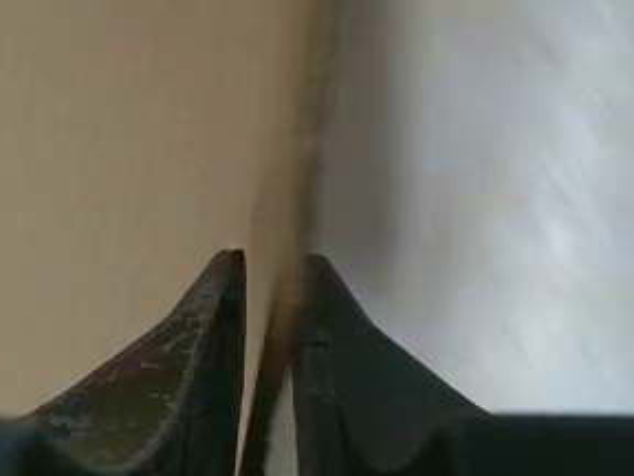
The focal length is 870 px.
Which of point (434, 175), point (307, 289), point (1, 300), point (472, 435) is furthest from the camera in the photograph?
point (1, 300)

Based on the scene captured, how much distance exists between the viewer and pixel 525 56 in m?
0.15

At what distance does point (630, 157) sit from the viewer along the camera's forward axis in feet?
0.50

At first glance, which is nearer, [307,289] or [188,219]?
[307,289]

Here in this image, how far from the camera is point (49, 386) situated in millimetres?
185

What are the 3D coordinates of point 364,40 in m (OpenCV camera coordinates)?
(0.008, -0.034, 0.148)

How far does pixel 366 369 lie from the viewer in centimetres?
9.6

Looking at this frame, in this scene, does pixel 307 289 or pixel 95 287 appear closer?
pixel 307 289

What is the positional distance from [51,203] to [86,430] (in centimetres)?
10.2

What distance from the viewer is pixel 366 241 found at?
163 millimetres

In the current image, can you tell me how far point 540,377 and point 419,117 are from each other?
57mm

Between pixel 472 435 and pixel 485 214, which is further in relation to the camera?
pixel 485 214

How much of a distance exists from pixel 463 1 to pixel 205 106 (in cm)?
5.0

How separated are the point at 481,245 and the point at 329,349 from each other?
67 mm

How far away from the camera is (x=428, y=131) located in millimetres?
153

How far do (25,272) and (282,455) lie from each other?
2.54 inches

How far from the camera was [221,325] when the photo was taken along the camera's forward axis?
11.3 cm

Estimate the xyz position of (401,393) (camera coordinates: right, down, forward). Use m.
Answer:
(0.009, 0.016, 0.089)

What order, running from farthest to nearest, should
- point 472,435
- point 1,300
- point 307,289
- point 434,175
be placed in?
point 1,300 → point 434,175 → point 307,289 → point 472,435

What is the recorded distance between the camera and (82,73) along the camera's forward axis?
6.18 inches

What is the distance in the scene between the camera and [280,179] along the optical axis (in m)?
0.16

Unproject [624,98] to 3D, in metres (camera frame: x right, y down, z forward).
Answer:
(0.052, -0.024, 0.148)
